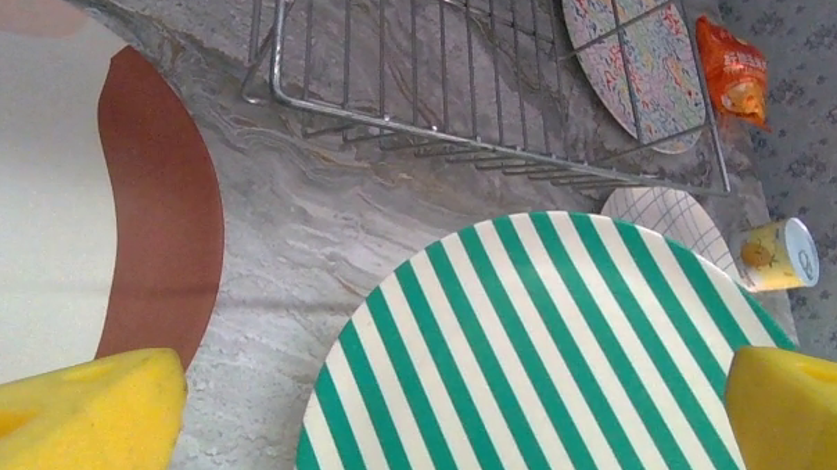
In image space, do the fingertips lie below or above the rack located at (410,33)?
below
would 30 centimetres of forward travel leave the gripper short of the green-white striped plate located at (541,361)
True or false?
false
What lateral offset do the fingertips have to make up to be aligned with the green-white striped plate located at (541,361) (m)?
right: 0.043 metres
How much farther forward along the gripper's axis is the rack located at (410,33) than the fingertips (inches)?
13.7 inches
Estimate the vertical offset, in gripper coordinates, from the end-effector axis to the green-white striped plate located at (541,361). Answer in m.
down: 0.126 metres
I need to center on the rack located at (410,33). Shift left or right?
left
